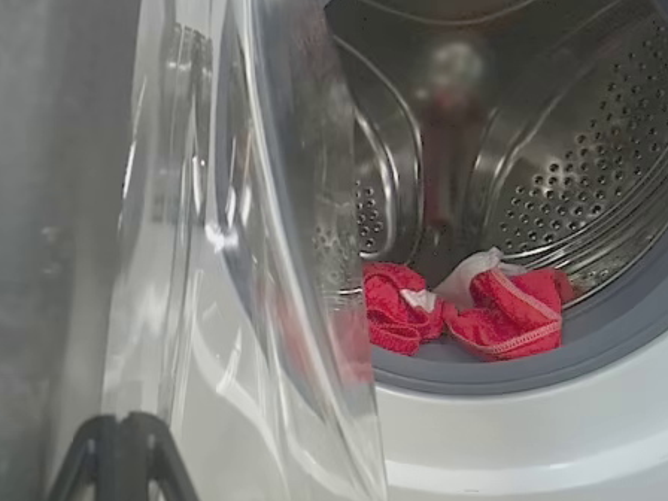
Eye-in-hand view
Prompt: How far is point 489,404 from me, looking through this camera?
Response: About 23 inches

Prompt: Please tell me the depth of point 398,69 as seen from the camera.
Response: About 33 inches

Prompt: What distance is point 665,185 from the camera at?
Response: About 22 inches

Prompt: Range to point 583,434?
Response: About 23 inches

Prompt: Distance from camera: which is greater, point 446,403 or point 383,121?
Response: Point 383,121

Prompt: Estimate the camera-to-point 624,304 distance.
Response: About 21 inches

